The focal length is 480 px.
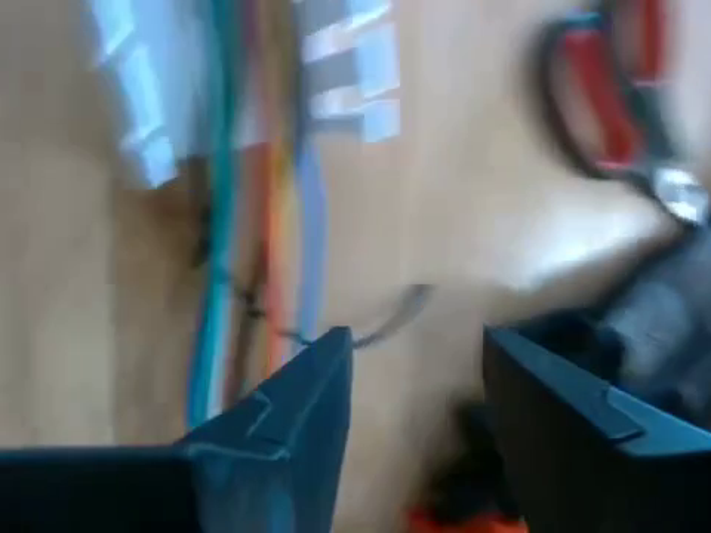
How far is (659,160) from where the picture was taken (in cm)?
19.9

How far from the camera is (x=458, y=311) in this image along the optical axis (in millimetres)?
183

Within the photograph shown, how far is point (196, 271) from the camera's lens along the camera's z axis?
0.136 meters

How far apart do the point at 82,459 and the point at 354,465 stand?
155 millimetres

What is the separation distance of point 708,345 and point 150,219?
0.268m

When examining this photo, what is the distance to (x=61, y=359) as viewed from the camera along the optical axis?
126mm

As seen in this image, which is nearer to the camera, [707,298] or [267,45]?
[267,45]

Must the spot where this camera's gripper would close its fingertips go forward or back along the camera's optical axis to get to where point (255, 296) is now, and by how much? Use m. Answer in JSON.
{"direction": "forward", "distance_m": 0.037}

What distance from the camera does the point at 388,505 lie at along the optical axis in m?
0.191

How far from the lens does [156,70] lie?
120 millimetres

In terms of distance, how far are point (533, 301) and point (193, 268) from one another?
0.451ft

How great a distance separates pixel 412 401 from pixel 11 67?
155mm

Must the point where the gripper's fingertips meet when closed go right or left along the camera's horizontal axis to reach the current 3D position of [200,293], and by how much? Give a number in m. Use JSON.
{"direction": "left", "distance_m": 0.059}

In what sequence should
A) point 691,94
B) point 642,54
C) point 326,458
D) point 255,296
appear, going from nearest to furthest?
point 326,458 < point 255,296 < point 642,54 < point 691,94

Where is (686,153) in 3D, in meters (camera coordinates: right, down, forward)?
(0.159, -0.054, 0.223)

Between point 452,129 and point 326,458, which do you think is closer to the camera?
point 326,458

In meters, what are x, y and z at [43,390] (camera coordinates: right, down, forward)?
(-0.080, 0.032, 0.126)

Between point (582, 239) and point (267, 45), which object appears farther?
point (582, 239)

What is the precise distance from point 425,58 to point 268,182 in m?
0.064

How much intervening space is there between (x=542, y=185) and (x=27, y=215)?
16.8 centimetres

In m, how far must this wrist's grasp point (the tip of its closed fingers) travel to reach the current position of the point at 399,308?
0.062

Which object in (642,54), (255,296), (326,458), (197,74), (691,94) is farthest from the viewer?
(691,94)

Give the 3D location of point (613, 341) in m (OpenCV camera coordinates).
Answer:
(0.109, 0.032, 0.198)

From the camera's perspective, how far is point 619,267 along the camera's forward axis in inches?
8.68

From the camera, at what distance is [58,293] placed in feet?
0.402

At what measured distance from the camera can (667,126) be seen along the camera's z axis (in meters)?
0.196

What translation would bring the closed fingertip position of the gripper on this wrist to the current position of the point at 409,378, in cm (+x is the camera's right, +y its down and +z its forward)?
(0.5, 2.3, 7.1)
